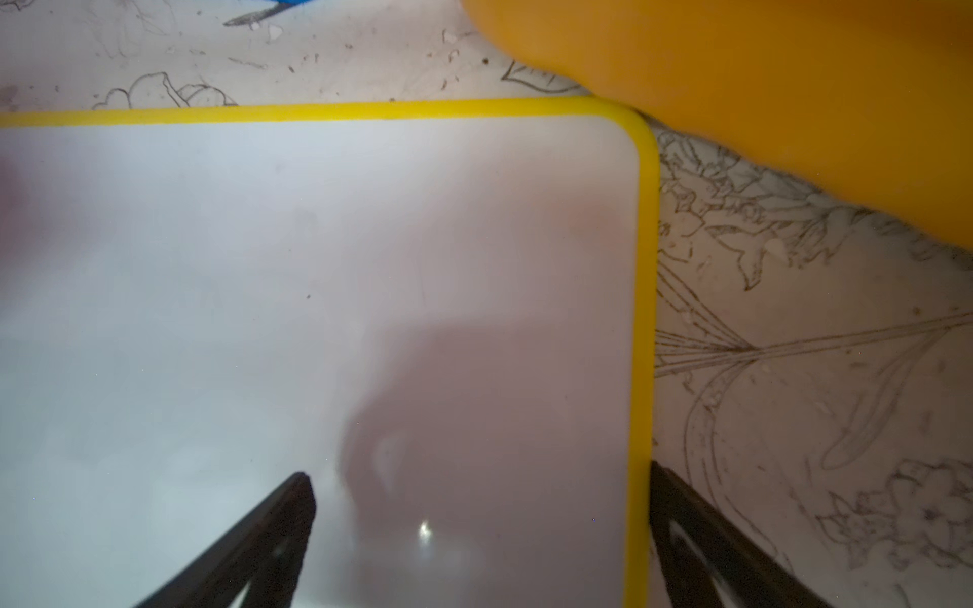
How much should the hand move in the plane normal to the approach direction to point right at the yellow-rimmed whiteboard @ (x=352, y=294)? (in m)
Shift 0.044 meters left and 0.036 meters up.
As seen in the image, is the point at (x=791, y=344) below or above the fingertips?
The point at (x=791, y=344) appears above the fingertips in the image.
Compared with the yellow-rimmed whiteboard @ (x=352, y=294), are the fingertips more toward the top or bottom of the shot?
The fingertips are nearer the bottom of the shot than the yellow-rimmed whiteboard @ (x=352, y=294).
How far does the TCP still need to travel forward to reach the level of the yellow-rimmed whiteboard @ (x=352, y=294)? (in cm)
About 4.3 centimeters along the axis.
